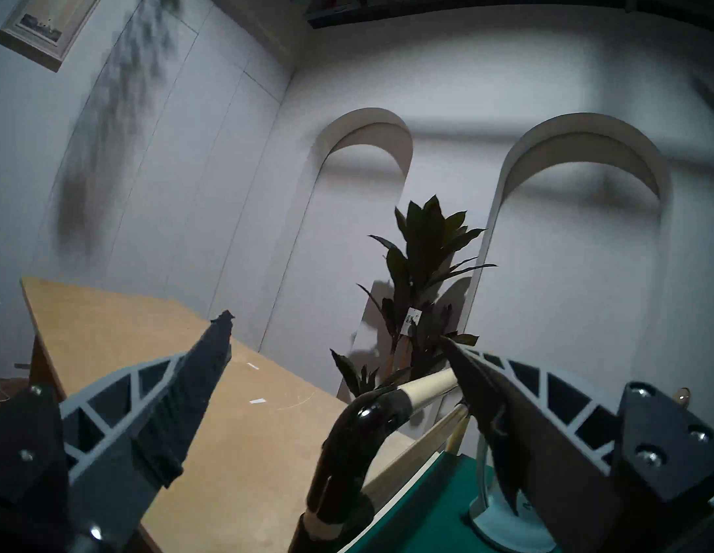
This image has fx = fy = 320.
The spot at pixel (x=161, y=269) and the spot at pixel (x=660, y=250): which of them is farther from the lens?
The spot at pixel (x=161, y=269).

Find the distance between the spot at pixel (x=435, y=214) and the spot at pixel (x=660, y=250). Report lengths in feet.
Around 3.5 feet.

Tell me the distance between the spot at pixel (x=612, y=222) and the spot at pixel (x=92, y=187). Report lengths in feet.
Around 8.7 feet.

